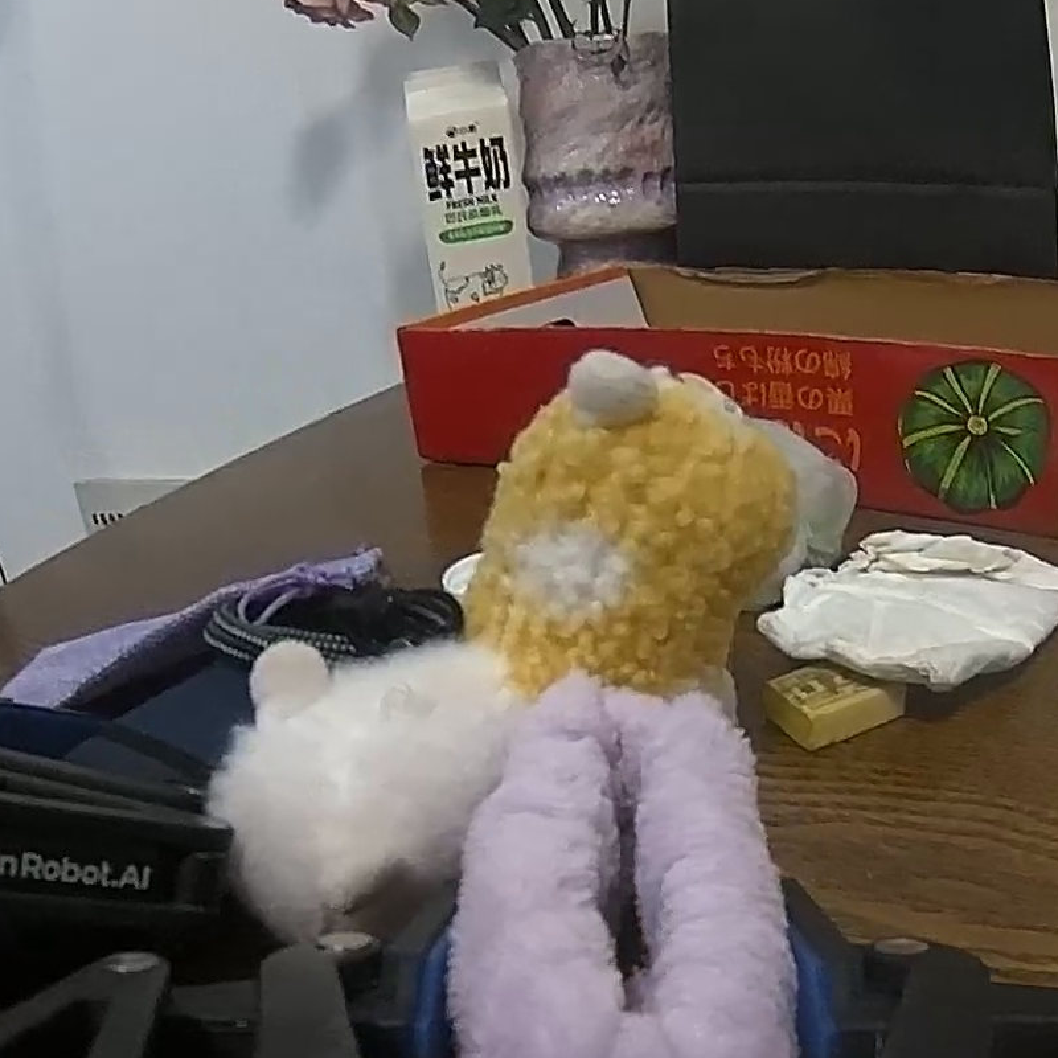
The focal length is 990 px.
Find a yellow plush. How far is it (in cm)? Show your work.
Position in the image: (646, 507)
Endpoints: (594, 676), (684, 377)
Apparent size = sqrt((684 - 594)^2 + (676 - 377)^2) = 312 px
Actual size ≈ 5.5 cm
Depth = focal length * actual size / apparent size = 990 * 5.5 / 312 = 17.5 cm
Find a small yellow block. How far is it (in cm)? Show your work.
Position in the image: (815, 704)
Endpoints: (772, 721), (880, 685)
Apparent size = sqrt((880 - 772)^2 + (721 - 685)^2) = 114 px
Actual size ≈ 2.9 cm
Depth = focal length * actual size / apparent size = 990 * 2.9 / 114 = 25.2 cm
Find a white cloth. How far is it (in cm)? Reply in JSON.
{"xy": [925, 607], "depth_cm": 26.4}
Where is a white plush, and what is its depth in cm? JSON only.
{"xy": [352, 787], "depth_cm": 15.6}
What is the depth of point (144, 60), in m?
0.839
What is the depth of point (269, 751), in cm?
16.3
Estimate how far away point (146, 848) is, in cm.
14.3
